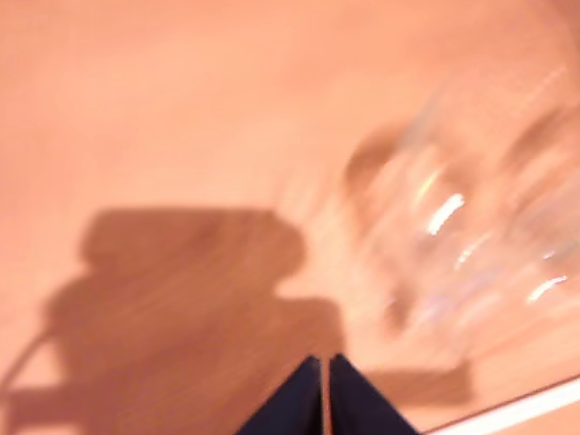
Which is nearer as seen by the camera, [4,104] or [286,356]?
[286,356]

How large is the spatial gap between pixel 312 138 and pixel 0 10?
166 mm

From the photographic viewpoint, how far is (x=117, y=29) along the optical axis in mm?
326

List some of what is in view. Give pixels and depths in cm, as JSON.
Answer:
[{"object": "blurred cups", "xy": [506, 229], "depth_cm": 29.7}]

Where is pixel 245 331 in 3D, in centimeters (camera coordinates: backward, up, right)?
(-27.1, -4.9, -1.9)

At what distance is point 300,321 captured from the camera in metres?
0.275

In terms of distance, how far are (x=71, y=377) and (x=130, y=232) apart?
0.066m

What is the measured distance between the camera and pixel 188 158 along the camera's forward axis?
301mm

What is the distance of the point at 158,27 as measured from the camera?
12.91 inches

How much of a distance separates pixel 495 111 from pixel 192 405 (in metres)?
0.202

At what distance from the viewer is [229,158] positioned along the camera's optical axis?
30.3 centimetres

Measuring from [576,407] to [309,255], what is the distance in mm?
131

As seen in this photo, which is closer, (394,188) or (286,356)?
(286,356)

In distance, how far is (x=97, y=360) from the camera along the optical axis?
10.37 inches

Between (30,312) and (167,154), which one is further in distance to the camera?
(167,154)

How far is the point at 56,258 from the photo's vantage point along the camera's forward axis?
0.917 feet

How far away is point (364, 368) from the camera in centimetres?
26.9

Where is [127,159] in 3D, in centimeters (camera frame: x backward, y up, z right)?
(-29.9, 2.6, -7.5)
